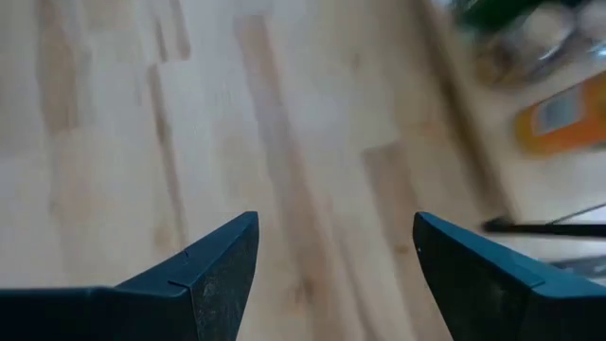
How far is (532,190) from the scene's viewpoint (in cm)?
25.7

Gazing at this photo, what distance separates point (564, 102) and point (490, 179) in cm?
10.6

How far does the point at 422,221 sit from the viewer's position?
0.099 m

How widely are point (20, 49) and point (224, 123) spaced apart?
19.1 centimetres

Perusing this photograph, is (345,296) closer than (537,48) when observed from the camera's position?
No

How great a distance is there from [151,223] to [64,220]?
68mm

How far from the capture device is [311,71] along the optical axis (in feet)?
0.989

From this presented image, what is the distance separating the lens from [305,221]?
0.899ft

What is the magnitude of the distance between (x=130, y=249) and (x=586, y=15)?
0.393m

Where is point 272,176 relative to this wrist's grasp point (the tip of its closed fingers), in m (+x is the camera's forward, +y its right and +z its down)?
(0.168, -0.043, -0.014)

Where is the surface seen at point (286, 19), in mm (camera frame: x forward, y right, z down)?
(308, -22, -154)

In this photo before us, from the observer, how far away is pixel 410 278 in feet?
0.905

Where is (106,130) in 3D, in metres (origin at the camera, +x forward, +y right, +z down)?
(0.266, -0.177, -0.036)

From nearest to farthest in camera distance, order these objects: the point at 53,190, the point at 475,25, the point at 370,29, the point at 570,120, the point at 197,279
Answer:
the point at 197,279 < the point at 570,120 < the point at 53,190 < the point at 475,25 < the point at 370,29

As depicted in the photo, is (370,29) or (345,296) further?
(370,29)

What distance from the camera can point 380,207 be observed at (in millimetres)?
285

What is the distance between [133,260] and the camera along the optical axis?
0.250 meters

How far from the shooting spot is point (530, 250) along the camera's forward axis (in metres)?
0.288

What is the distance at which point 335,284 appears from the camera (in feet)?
0.876

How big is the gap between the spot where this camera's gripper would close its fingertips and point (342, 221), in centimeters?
17.2

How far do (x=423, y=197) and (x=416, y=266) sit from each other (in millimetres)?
65

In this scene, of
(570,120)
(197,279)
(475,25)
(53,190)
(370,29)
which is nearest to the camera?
(197,279)

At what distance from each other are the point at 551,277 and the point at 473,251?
0.015 metres

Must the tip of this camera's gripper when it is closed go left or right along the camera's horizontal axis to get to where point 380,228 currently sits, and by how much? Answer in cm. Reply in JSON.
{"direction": "right", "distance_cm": 5.5}

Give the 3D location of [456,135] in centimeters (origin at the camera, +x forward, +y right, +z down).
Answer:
(30.8, 15.0, -3.6)

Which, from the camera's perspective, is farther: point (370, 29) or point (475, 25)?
point (370, 29)

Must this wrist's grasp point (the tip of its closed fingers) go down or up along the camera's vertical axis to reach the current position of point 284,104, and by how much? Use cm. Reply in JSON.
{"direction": "up", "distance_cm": 8.2}
